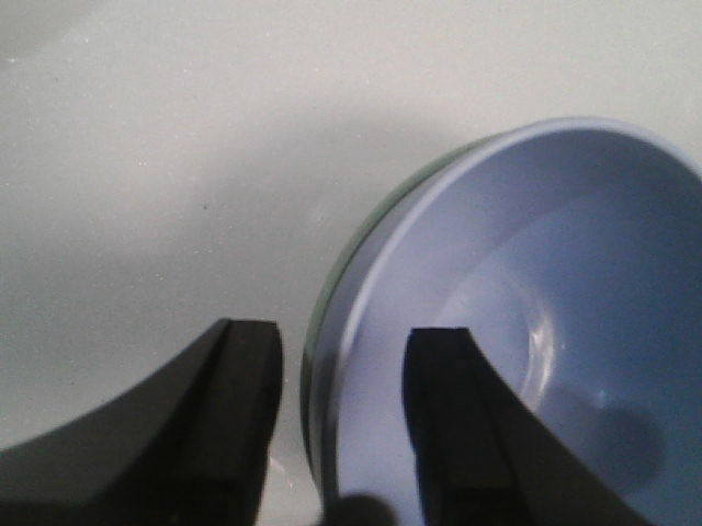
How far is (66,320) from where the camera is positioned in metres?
0.175

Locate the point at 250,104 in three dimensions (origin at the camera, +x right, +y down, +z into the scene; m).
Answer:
(-0.034, -0.045, 0.180)

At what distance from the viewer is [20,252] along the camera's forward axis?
171mm

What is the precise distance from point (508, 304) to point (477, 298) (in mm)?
11

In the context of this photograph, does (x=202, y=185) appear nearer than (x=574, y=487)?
No

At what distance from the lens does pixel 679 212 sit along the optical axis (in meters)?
0.150

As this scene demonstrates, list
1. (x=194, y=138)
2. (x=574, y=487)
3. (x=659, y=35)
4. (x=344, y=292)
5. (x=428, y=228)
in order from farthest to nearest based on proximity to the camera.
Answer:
(x=659, y=35) → (x=194, y=138) → (x=428, y=228) → (x=344, y=292) → (x=574, y=487)

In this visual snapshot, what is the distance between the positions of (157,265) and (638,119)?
0.600ft

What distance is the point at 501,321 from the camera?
18.0 cm

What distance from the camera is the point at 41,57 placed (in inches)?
6.65

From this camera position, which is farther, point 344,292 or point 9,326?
point 9,326

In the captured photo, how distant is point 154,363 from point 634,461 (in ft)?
0.510

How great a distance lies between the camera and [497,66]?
0.194 metres

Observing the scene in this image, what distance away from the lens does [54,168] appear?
17.2cm

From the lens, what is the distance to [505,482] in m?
0.072

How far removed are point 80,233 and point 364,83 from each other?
106 mm

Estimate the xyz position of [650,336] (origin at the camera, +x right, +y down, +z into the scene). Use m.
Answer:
(0.093, 0.031, 0.169)

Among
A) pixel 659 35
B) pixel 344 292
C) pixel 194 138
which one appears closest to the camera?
pixel 344 292

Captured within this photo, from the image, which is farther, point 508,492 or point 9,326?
point 9,326

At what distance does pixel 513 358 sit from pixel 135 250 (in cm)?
13.1

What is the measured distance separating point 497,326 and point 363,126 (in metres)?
0.082

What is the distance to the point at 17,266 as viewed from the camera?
0.563 feet

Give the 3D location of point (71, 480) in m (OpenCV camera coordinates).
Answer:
(-0.033, 0.028, 0.063)
